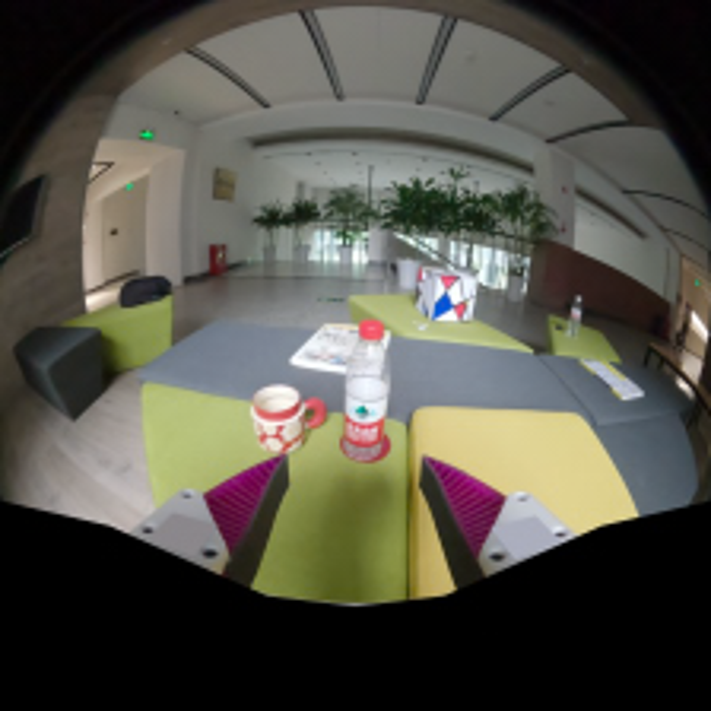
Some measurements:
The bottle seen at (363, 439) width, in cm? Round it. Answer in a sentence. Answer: The width across the bottle seen at (363, 439) works out to 6 cm.
